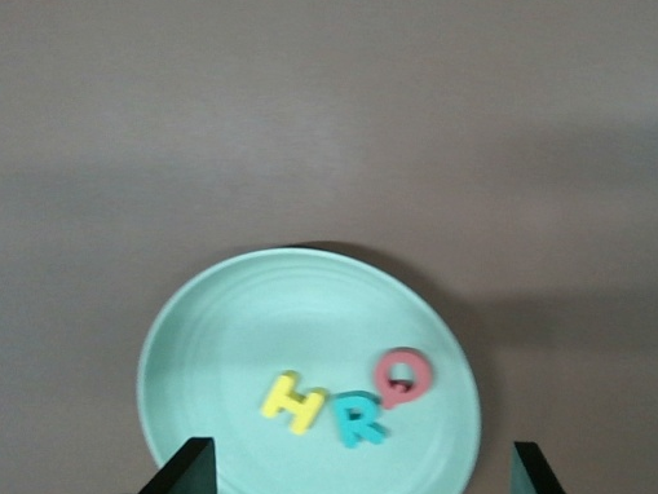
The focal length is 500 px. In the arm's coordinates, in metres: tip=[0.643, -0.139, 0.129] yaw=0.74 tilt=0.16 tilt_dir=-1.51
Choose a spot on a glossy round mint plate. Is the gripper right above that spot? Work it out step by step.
Glossy round mint plate: pixel (197, 335)
Where the gripper would land: (400, 337)
Gap right in the image ≈ -0.122 m
Gap up in the image ≈ 0.001 m
Image right, in the arm's axes = (cos(yaw), sin(yaw)) = (cos(0.74), sin(0.74)) = (0.738, 0.674)
Image up, in the arm's axes = (-sin(yaw), cos(yaw)) = (-0.674, 0.738)
Move = gap right × image right + gap up × image up = -0.122 × (0.738, 0.674) + 0.001 × (-0.674, 0.738) = (-0.091, -0.081) m
New position = tip + move = (0.643, -0.139) + (-0.091, -0.081) = (0.552, -0.220) m
Length of the move = √((-0.091)² + (-0.081)²) = 0.122 m
Lined up (within 0.02 m)? 0.122 ≥ 0.02, so no
